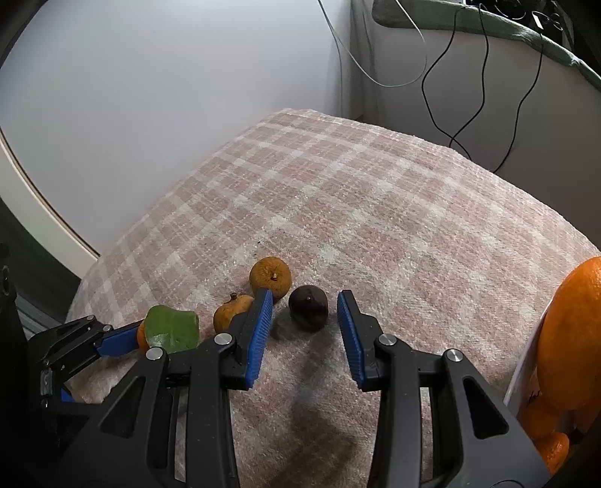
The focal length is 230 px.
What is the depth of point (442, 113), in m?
0.356
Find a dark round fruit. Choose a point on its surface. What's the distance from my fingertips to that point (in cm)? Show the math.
Where the fingertips would meet: pixel (304, 300), depth ≈ 12.9 cm
Dark round fruit: pixel (307, 302), depth ≈ 11.6 cm
Ahead = object depth - fingertip depth = 11.6 - 12.9 = -1.3 cm
Right of the fingertips ≈ 0.2 cm
Down from the fingertips ≈ -0.3 cm
Straight-line distance = √(ahead² + right² + down²) = √((-1.3)² + 0.2² + (-0.3)²) = 1.3 cm
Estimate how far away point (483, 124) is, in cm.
30.6
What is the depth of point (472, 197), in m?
0.154
